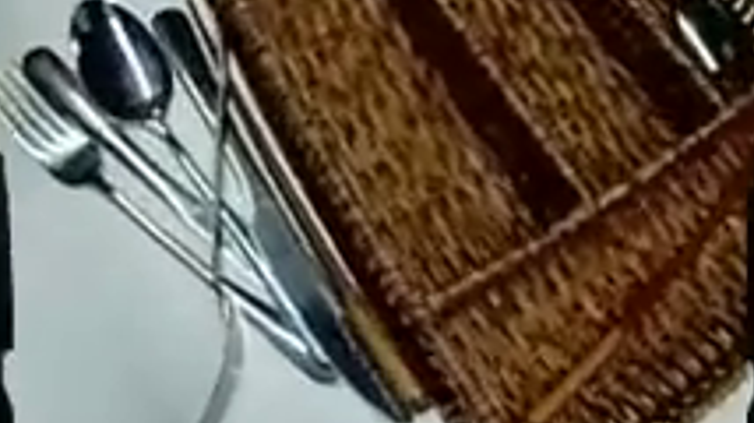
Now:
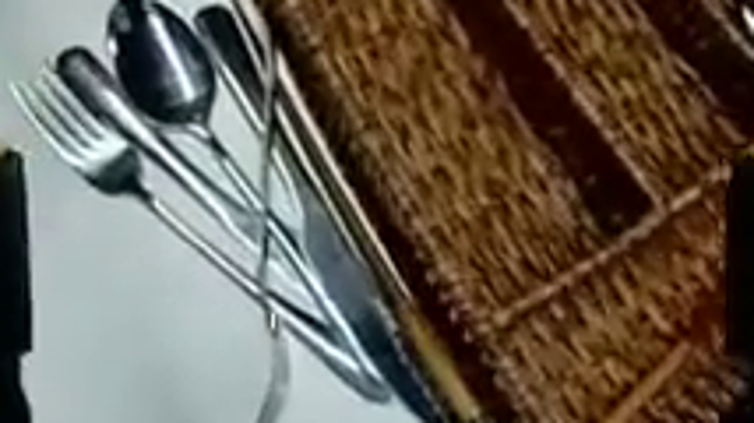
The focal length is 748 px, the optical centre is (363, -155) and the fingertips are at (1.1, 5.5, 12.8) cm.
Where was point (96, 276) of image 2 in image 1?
[60, 262]
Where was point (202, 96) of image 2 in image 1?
[160, 95]
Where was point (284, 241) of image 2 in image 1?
[236, 231]
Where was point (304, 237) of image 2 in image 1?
[256, 228]
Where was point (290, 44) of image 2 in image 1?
[240, 45]
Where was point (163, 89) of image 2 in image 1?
[123, 89]
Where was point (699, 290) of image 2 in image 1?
[632, 282]
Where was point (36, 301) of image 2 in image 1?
[16, 299]
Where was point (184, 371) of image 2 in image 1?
[144, 353]
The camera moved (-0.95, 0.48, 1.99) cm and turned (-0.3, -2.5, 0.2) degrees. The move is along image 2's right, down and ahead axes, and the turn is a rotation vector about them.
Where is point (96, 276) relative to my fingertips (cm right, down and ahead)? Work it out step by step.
Match in image 1: (60, 262)
Lens distortion: too large to triangulate
Depth by eye: about 24.7 cm
Right of the camera: about -10.6 cm
Down from the camera: about 17.2 cm
Offset = (right, down, depth) - fingertips = (-10.6, 17.2, 24.7) - (1.1, 5.5, 12.8) = (-11.7, 11.7, 11.9) cm
Between the fingers? no
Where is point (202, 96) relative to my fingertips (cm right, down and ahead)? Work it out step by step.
Match in image 1: (160, 95)
Lens distortion: too large to triangulate
Depth by eye: about 30.6 cm
Right of the camera: about -7.0 cm
Down from the camera: about 10.9 cm
Offset = (right, down, depth) - fingertips = (-7.0, 10.9, 30.6) - (1.1, 5.5, 12.8) = (-8.1, 5.4, 17.8) cm
Between the fingers? no
